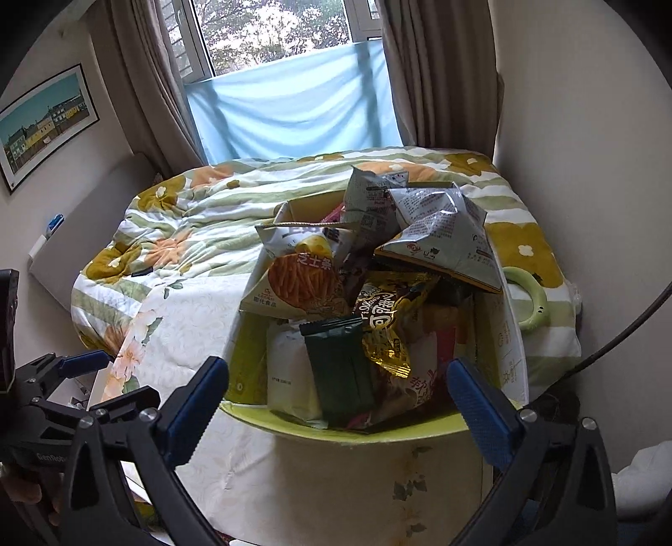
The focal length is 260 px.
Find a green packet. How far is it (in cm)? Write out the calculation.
Pixel: (338, 370)
Edge pixels: (313, 377), (371, 365)
Apparent size = √((371 - 313)² + (377 - 365)²) = 59 px
Real size ≈ 5.2 cm
Depth = focal length · real size / apparent size = 260 · 5.2 / 59 = 22.9 cm
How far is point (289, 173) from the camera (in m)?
1.090
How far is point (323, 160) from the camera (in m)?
1.114
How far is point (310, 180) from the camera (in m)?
1.001
